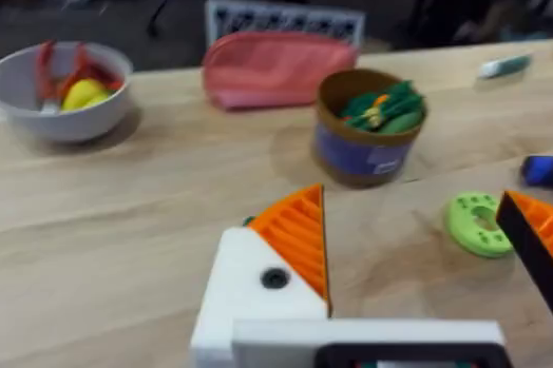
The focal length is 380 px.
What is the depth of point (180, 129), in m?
0.528
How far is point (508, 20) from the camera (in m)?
2.288
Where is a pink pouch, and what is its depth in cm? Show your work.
Position in the image: (267, 68)
Edges: (279, 32), (279, 105)
Apparent size = 105 − 32 = 73 px
Real size ≈ 10.5 cm
Distance from the camera = focal length × real size / apparent size = 380 × 10.5 / 73 = 54.7 cm
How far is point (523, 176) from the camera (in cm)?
54.4
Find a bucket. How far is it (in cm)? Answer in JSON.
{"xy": [361, 156], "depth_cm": 44.5}
